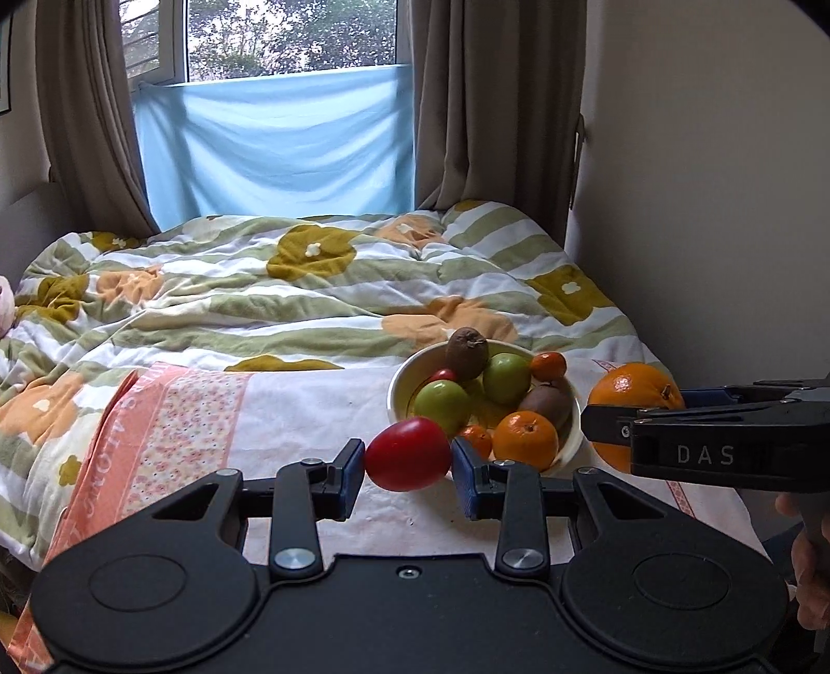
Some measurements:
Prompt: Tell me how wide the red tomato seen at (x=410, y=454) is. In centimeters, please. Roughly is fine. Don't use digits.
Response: three centimetres

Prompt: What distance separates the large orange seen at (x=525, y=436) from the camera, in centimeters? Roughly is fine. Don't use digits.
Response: thirty-one centimetres

